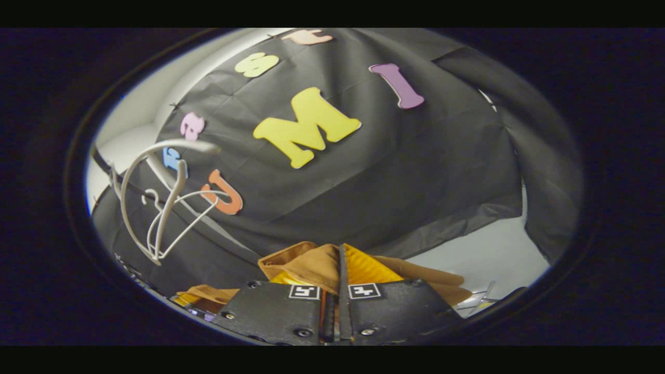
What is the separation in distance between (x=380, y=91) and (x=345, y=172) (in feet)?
1.501

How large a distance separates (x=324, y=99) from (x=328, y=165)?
0.339 meters

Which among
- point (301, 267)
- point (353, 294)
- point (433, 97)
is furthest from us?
point (433, 97)

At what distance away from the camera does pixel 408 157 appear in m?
0.722

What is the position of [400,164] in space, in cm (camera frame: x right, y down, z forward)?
(34.5, -20.8, 74.8)

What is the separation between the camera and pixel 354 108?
1.977 feet

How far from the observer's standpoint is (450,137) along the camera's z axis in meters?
0.620

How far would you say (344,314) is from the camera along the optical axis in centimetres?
6.3

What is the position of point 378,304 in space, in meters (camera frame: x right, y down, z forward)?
(0.023, 0.053, 0.064)

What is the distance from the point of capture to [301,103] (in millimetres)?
603

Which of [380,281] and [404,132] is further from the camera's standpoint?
[404,132]

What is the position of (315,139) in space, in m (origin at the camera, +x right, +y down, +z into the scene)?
(-0.058, -0.315, 0.698)

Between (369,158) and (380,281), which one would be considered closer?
(380,281)

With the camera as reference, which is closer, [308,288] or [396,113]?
[308,288]

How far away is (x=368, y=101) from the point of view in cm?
57.4

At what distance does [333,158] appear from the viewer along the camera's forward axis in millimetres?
750

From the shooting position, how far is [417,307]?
0.186 feet

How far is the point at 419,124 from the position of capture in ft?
2.013

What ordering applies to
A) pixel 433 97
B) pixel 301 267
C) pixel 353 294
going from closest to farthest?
pixel 353 294
pixel 301 267
pixel 433 97

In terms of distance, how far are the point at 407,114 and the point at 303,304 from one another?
0.799 meters

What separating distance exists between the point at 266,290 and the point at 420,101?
0.841 m

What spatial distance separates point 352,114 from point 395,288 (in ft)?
2.371

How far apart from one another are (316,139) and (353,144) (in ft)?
0.538
